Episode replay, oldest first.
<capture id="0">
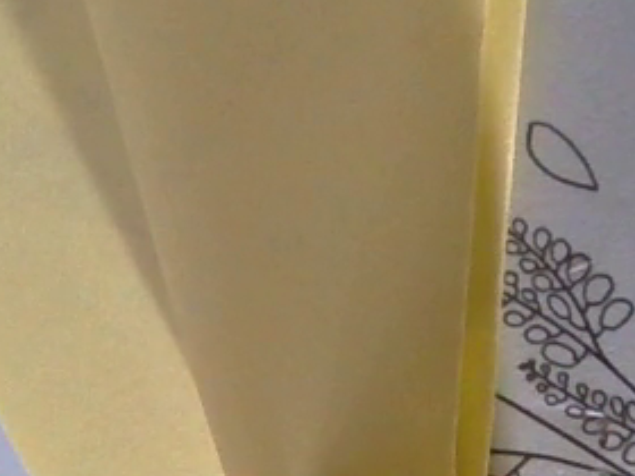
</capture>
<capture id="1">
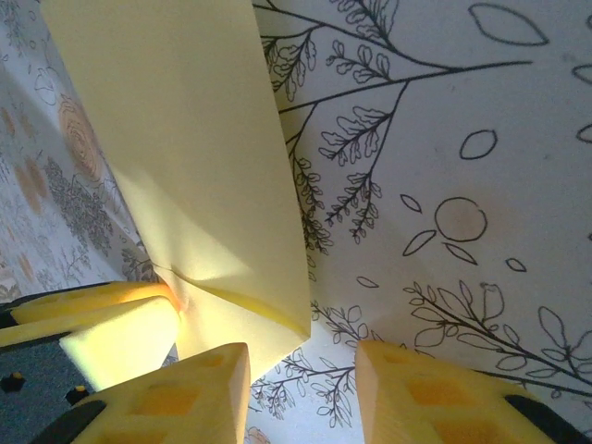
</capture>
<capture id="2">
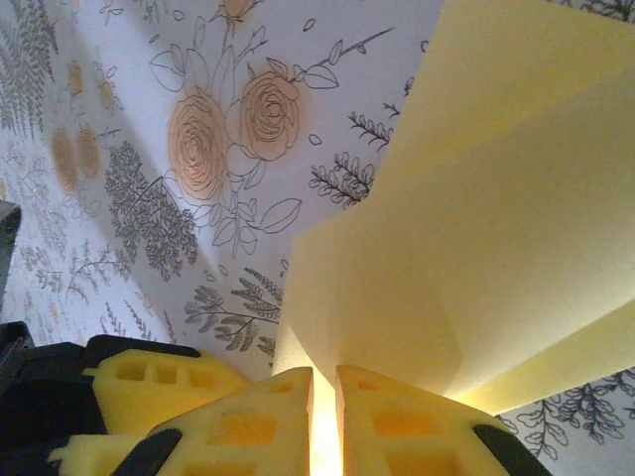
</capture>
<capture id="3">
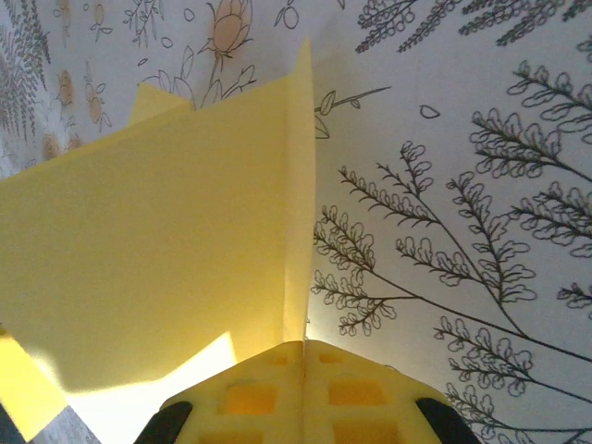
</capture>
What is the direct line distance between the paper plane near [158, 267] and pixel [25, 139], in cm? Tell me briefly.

About 24.5 cm.

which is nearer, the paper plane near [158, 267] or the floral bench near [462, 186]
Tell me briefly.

It looks like the floral bench is nearer.

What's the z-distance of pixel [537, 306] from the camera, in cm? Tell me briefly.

About 6.6 cm from the camera.

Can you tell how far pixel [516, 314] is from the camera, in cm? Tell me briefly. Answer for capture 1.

Estimated at 6.5 cm.

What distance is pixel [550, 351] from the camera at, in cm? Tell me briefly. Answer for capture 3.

Close to 6.5 cm.

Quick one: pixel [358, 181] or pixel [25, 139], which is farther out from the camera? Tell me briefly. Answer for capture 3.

Pixel [25, 139] lies farther out.

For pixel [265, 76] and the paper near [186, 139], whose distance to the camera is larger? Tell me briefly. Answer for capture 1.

The paper near [186, 139] is further.

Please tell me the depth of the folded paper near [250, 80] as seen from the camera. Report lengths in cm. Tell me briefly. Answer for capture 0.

Roughly 7.9 cm from the viewpoint.

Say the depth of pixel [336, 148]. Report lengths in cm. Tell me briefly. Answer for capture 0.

Pixel [336, 148] sits about 7.6 cm away.

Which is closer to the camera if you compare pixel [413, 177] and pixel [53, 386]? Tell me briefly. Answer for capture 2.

Pixel [413, 177] is closer to the camera.

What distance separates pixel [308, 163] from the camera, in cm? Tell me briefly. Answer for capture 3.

Roughly 9.1 cm.

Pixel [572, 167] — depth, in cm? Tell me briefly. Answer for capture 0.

Roughly 6.9 cm from the viewpoint.

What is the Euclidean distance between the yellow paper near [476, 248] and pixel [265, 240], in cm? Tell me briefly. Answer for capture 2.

Estimated: 7.1 cm.

